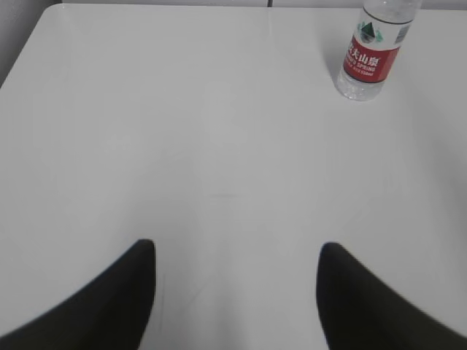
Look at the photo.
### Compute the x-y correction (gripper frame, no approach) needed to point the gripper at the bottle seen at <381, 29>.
It's 16.9 cm right and 6.7 cm up.

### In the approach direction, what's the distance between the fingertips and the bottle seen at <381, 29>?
Still 35.2 cm.

